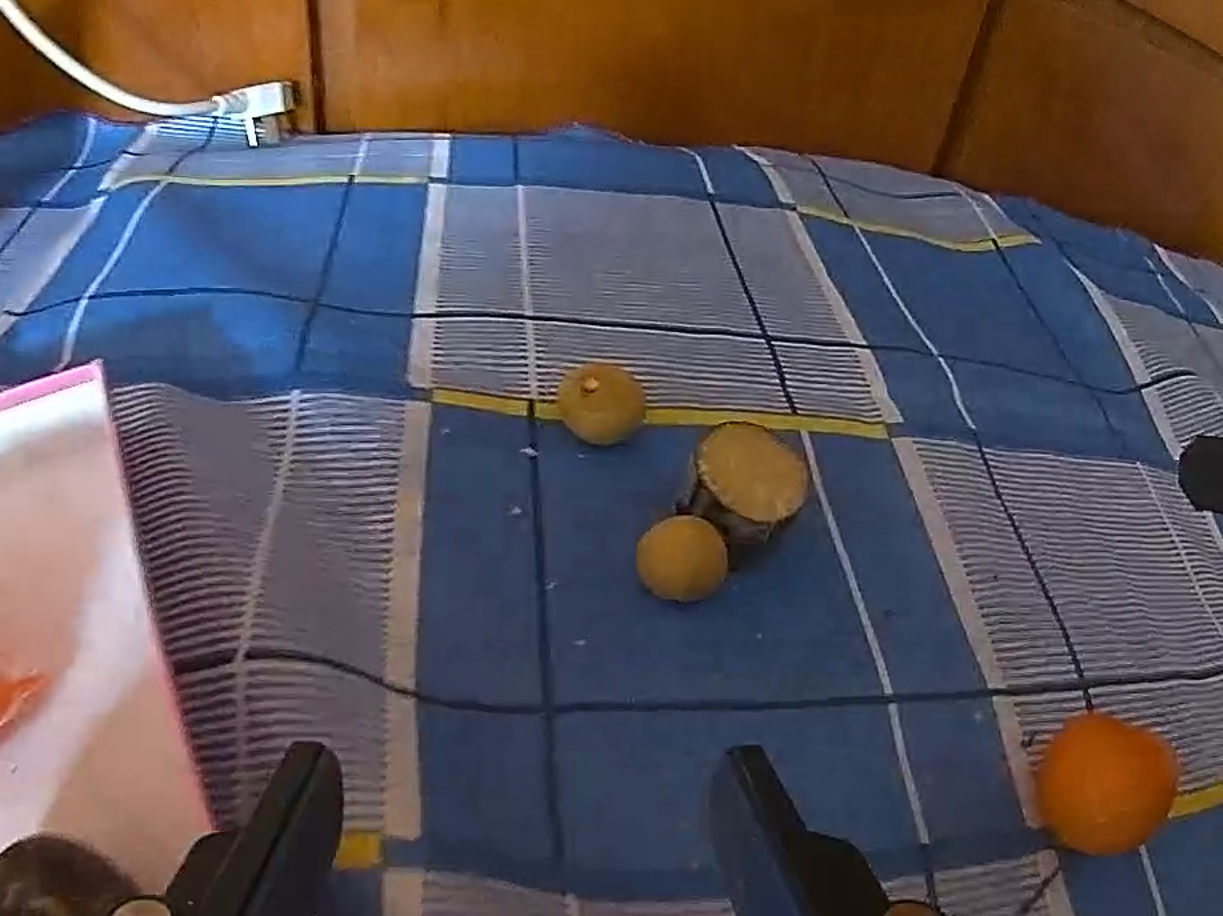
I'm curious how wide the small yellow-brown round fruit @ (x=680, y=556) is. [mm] 25 millimetres
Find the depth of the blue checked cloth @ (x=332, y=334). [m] 0.275 metres
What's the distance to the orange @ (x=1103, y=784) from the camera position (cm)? 16.2 centimetres
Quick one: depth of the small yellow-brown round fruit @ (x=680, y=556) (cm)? 21.5 centimetres
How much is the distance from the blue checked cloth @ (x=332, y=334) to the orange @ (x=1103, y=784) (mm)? 276 millimetres
